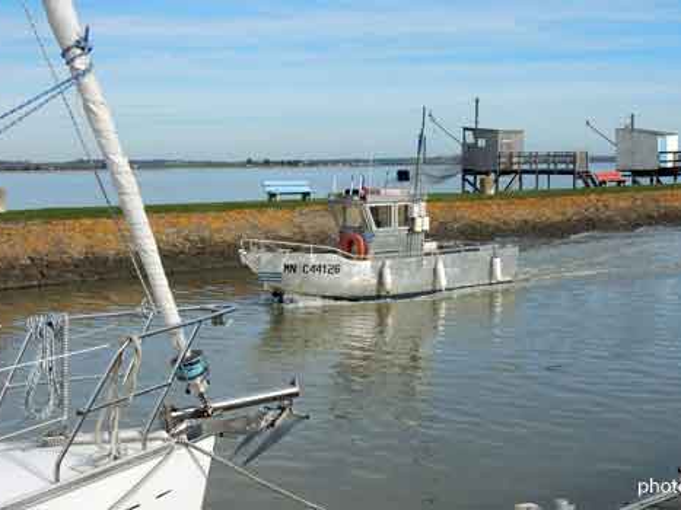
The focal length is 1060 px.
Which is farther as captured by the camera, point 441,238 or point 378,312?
point 441,238

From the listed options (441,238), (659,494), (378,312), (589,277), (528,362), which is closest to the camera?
(659,494)

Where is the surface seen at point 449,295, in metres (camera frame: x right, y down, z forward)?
(3.09, 1.13, 30.02)

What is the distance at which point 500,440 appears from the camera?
14657 millimetres

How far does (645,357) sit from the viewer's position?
801 inches

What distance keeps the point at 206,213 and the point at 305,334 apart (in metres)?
15.9

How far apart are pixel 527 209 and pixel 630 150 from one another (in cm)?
1859

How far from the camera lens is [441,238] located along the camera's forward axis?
44.1 meters

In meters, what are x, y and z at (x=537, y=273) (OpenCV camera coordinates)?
(6.35, 0.59, 34.12)

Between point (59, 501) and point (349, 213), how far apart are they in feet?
68.3

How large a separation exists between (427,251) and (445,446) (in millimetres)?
15446

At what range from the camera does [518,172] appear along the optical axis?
59.0 meters

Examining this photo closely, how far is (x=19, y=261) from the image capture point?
33207 millimetres

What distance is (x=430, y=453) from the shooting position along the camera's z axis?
46.8ft

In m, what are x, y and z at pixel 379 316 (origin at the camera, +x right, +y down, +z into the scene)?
(0.99, 1.56, 26.83)

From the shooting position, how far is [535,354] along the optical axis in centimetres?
2103

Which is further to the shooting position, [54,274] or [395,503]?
[54,274]

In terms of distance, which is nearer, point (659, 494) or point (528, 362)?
point (659, 494)

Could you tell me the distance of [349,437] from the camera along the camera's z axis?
1524cm

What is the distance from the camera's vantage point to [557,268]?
35267mm

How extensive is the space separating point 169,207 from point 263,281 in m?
11.8

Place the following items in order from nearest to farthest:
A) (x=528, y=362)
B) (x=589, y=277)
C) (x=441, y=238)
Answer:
1. (x=528, y=362)
2. (x=589, y=277)
3. (x=441, y=238)

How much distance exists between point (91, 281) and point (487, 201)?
20.8 metres
